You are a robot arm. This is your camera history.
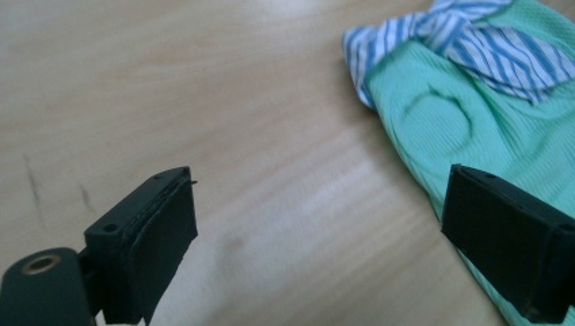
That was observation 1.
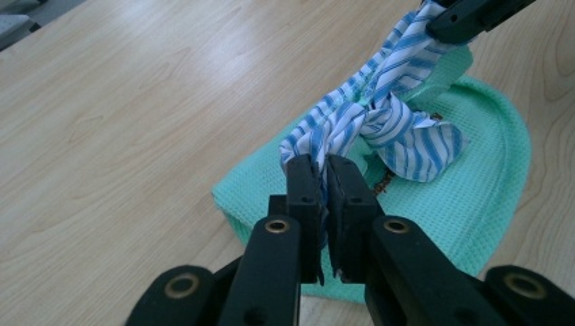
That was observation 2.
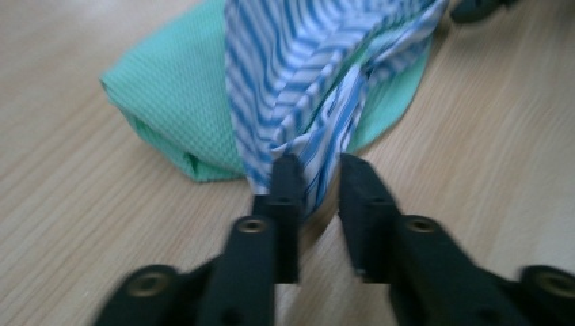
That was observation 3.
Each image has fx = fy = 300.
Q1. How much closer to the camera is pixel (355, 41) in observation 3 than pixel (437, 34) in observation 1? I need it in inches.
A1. 1.8

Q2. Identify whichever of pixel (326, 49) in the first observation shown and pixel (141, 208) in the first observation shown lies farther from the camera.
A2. pixel (326, 49) in the first observation shown

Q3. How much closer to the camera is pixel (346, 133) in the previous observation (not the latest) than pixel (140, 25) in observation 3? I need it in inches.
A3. 3.7

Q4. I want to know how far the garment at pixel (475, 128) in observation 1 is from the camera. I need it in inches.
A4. 6.7

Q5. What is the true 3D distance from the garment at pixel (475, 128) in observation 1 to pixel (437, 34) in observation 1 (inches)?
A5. 2.4

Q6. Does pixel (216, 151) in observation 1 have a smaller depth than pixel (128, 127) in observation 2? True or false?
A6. True.

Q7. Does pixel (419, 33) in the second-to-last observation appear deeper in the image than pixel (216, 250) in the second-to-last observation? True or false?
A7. False.

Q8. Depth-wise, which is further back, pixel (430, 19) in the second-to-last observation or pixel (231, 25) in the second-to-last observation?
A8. pixel (231, 25) in the second-to-last observation

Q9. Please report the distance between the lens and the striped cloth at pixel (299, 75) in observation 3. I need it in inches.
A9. 5.2

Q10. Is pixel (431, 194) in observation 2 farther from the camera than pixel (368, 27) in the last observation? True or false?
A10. True.

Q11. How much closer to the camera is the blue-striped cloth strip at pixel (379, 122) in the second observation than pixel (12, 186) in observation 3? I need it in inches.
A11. 1.1

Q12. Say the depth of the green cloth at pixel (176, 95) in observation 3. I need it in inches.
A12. 5.3

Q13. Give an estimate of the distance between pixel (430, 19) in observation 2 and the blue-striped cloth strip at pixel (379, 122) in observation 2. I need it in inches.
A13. 2.4

